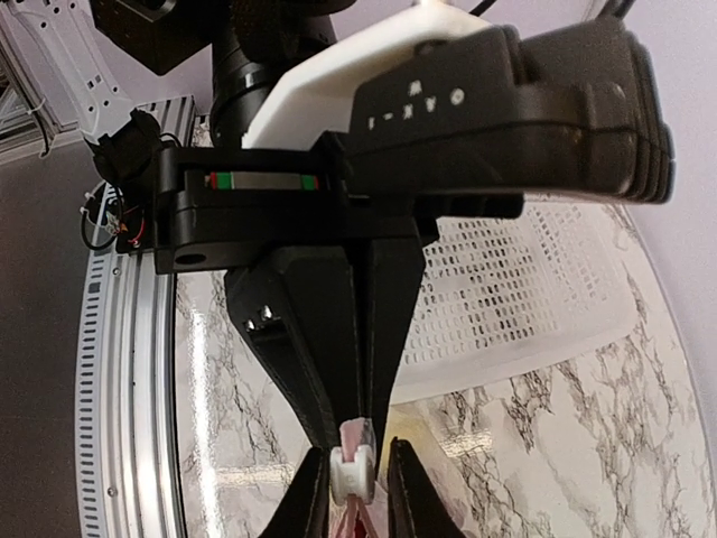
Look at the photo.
Along the viewing direction, how far away is the spot at pixel 654,222?
0.502 m
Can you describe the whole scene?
A black mechanical gripper reaches down through the middle of the view, pinching a small white and pinkish plastic piece. Behind it, a white perforated basket sits on a pale surface with dark marble veins. On the left there are metal rails and part of another robot arm with some wires.
What distance is there between the spot at pixel 50,49 and the basket located at 527,291?
0.613 m
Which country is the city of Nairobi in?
Nairobi is in Kenya.
what's the gap in depth from the spot at pixel 241,42 to the spot at pixel 100,147
0.245 m
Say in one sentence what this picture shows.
A black robot gripper holds a small white and pinkish plastic piece above a marble-patterned surface, with a white container full of holes behind it.
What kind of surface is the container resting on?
A white marble-patterned tabletop
